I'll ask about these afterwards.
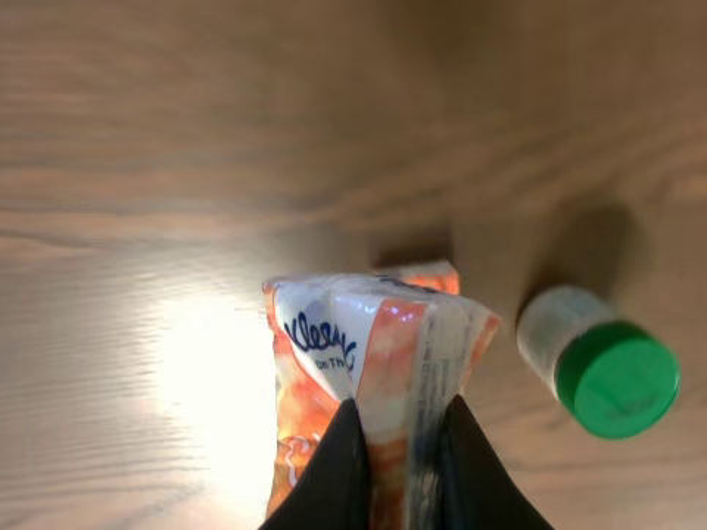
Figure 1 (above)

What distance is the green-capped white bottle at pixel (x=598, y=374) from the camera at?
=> 25.1 centimeters
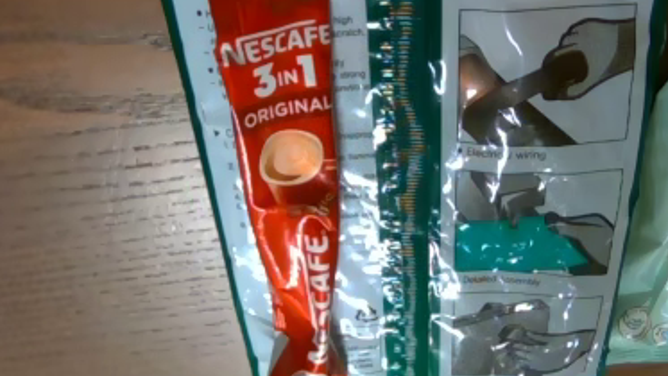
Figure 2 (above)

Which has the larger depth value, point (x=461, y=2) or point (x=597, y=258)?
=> Point (x=597, y=258)
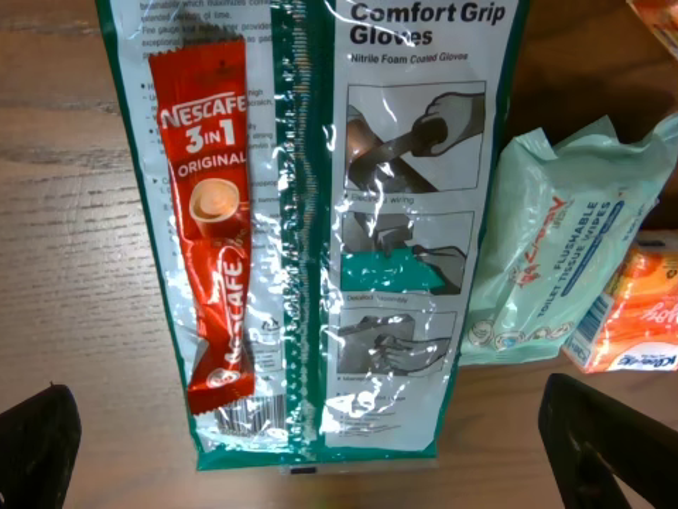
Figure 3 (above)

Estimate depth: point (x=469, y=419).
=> 29.6 centimeters
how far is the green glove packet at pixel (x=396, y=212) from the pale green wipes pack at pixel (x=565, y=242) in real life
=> 7.0 centimeters
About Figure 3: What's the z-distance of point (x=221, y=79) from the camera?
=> 14.2 centimeters
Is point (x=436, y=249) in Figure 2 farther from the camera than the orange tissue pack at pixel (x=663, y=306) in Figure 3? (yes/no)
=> No
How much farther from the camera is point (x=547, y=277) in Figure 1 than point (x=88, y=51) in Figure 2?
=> 14.5 centimeters
